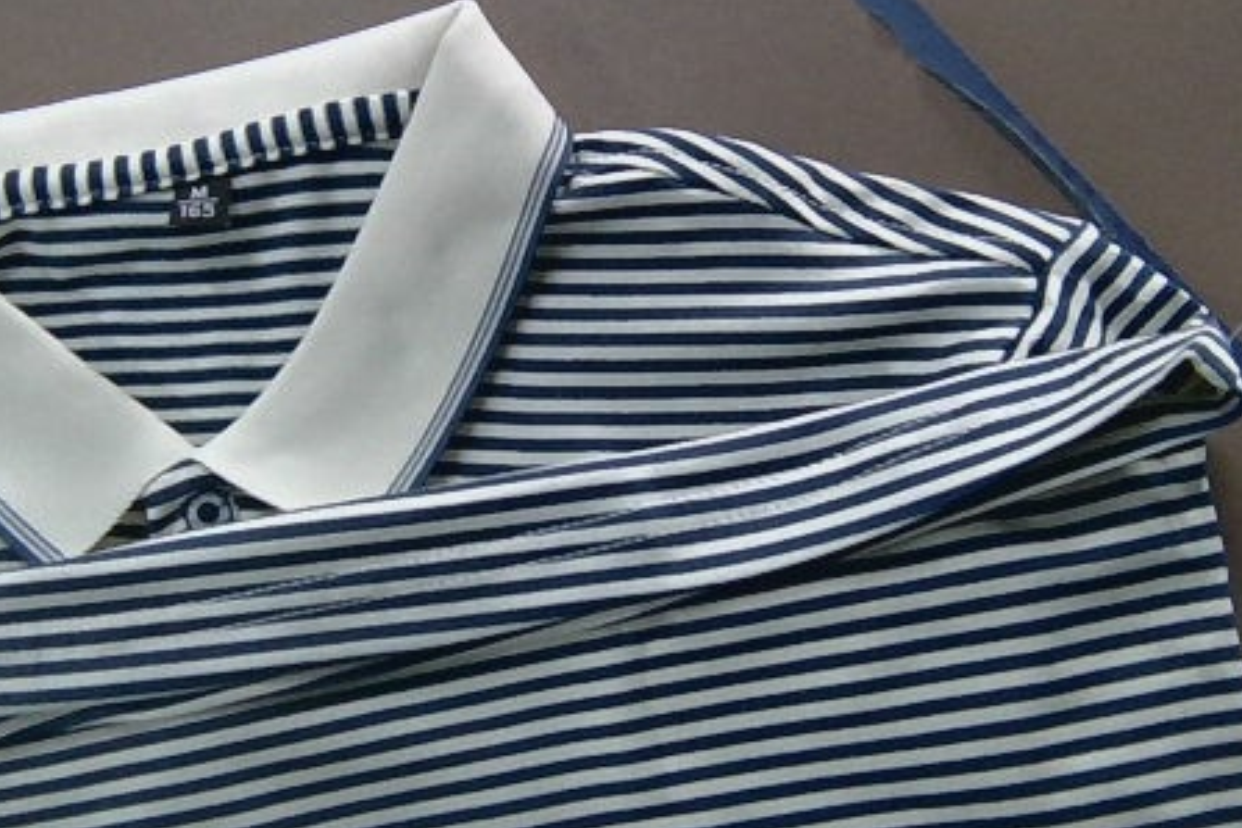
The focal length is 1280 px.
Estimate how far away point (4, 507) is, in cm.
30.2
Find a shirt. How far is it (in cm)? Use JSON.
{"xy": [368, 584], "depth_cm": 28.6}
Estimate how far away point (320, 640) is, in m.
0.28
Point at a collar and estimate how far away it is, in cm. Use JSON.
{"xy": [45, 445], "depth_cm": 30.5}
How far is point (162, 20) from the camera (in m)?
0.33
